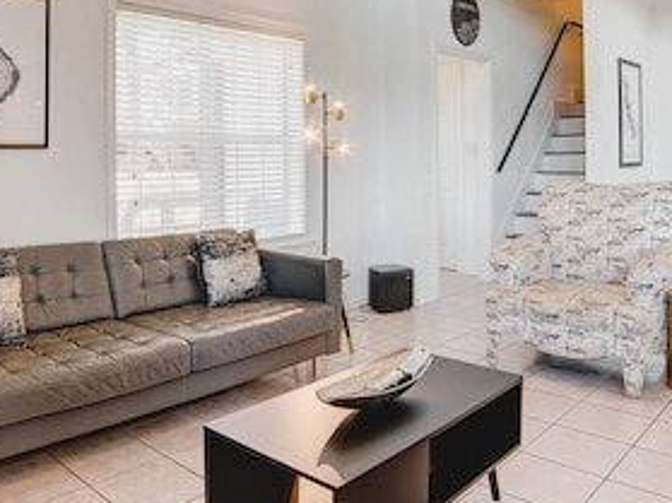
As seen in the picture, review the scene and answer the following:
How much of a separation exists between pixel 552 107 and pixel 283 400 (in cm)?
632

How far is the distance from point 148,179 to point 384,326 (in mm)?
2055

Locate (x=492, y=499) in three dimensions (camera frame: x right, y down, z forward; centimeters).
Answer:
(56, 88, 256)

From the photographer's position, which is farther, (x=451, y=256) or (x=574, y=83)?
(x=574, y=83)

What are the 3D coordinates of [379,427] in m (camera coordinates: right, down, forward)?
(0.12, 0.52, 2.08)

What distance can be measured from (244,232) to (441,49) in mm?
2632

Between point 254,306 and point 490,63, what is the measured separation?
3914mm

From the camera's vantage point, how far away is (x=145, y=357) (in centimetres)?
277

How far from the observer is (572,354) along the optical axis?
3.64 m

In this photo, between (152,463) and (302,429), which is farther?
(152,463)

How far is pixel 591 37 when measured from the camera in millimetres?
5354

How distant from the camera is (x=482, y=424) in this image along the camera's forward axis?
2485 mm

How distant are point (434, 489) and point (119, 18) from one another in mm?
2944

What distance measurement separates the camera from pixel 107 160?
352cm

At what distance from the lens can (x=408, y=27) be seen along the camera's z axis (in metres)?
5.11

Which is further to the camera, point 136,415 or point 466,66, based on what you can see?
point 466,66

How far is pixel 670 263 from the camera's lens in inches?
139

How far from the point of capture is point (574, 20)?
7.89 metres

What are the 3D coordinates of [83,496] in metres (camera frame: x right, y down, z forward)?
(-0.97, 0.91, 2.52)

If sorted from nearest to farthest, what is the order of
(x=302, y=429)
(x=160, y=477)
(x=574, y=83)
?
(x=302, y=429) → (x=160, y=477) → (x=574, y=83)

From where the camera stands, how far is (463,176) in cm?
658

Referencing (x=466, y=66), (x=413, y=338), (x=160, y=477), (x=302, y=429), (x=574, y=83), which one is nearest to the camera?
(x=302, y=429)

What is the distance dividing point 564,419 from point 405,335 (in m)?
1.48
